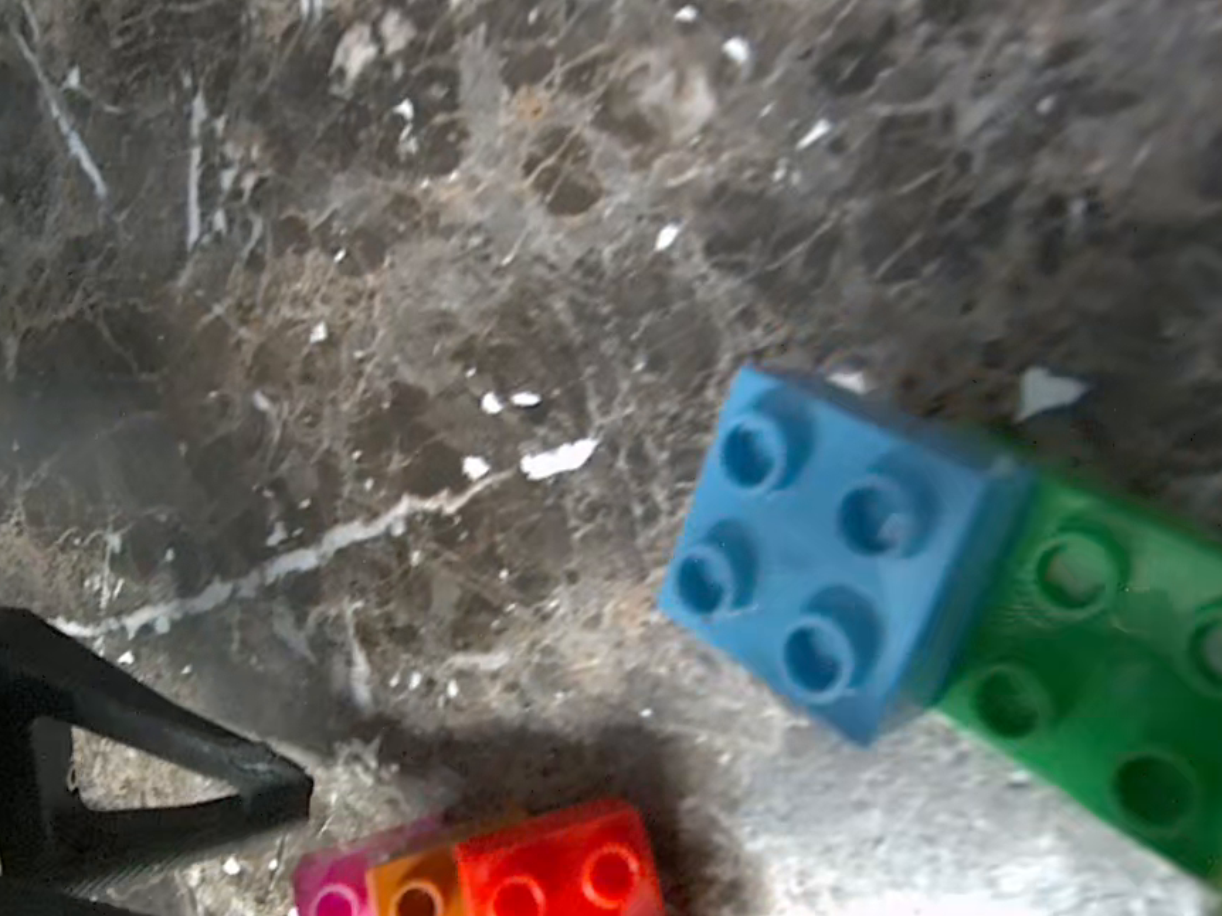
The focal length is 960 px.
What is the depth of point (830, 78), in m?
0.146
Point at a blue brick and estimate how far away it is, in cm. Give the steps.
Location: (858, 512)
Edge pixels: (772, 687), (893, 412)
Span in pixels = sqrt((893 - 772)^2 + (687 - 412)^2) = 300 px
Physical span ≈ 3.2 cm
Depth = focal length * physical span / span in pixels = 960 * 3.2 / 300 = 10.2 cm
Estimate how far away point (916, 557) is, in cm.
10.3
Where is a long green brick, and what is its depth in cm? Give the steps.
Location: (1150, 654)
Edge pixels: (1068, 793), (1212, 537)
Span in pixels = sqrt((1212 - 1068)^2 + (793 - 537)^2) = 294 px
Physical span ≈ 3.2 cm
Depth = focal length * physical span / span in pixels = 960 * 3.2 / 294 = 10.4 cm
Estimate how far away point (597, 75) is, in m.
0.174
